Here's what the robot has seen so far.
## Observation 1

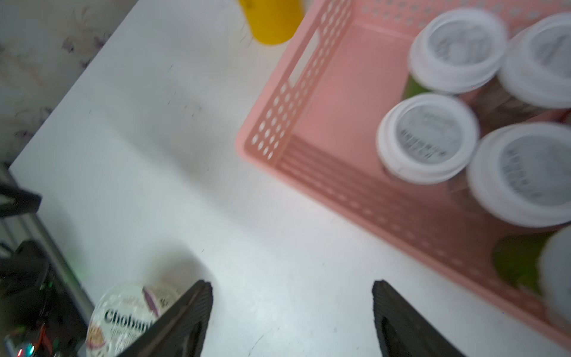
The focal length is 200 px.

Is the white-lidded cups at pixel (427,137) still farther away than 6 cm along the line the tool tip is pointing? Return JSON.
{"value": true}

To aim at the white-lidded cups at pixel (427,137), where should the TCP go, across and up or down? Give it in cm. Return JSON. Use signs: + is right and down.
{"right_cm": 11.6, "down_cm": -4.2}

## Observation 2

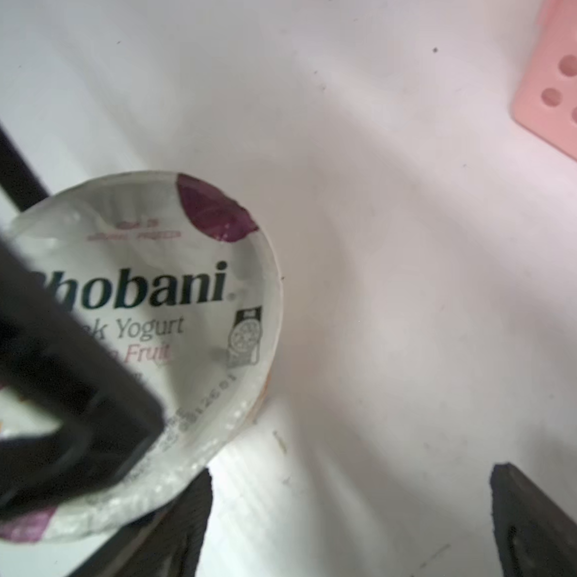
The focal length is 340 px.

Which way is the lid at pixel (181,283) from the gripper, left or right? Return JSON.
{"value": "left"}

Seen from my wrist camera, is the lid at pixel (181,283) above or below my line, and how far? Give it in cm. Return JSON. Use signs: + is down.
{"down_cm": -4.6}

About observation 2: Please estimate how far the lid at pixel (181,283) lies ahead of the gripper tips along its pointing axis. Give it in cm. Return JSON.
{"value_cm": 2.6}

